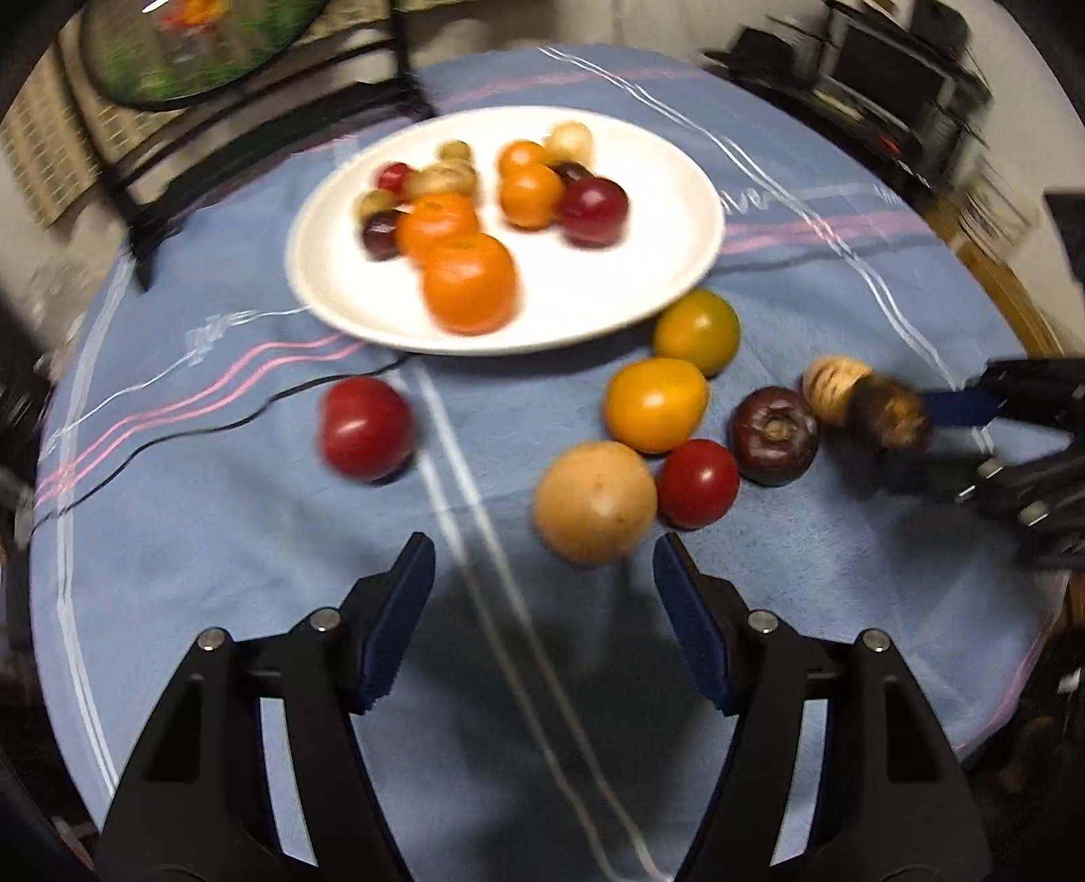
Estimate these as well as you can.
In the photo, the white oval plate at <650, 271> appears, relative to the lone larger red tomato at <366, 427>, more to the right.
Horizontal move in the image needed to bring the lone larger red tomato at <366, 427> to the yellow-orange tomato at <654, 405>: right.
To place the lone larger red tomato at <366, 427> at the tan round fruit at <595, 502>, the robot would have to move it horizontally to the right in the image.
Measured against the small red tomato at <698, 484>, the lone larger red tomato at <366, 427> falls to the left in the image.
the white oval plate at <650, 271> is the destination; in depth from the camera, the small red tomato at <698, 484> goes farther
the depth move for the tan round fruit at <595, 502> to reach the white oval plate at <650, 271>, relative to the camera, is farther
The white oval plate at <650, 271> is the target; the vertical direction the yellow-orange tomato at <654, 405> needs to travel in the image is up.
